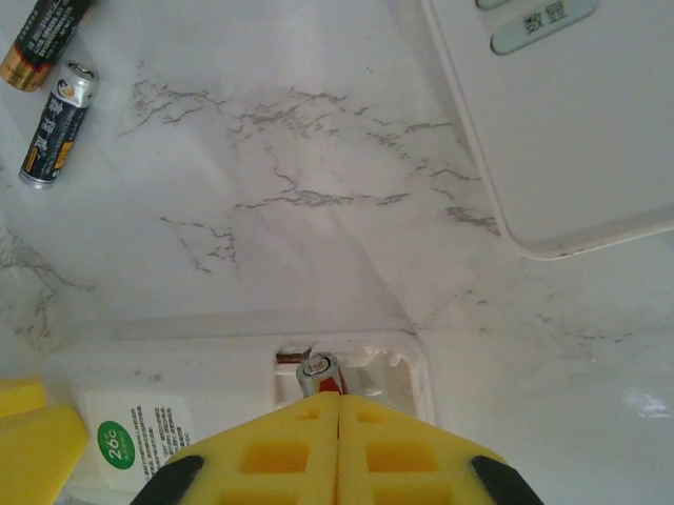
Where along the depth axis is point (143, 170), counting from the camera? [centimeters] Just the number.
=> 12.4
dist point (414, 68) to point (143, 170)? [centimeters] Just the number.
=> 8.4
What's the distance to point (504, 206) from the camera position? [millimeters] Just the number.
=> 74
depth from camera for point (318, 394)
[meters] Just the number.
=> 0.089
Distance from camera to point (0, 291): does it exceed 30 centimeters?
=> Nope.
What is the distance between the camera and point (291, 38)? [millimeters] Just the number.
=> 100
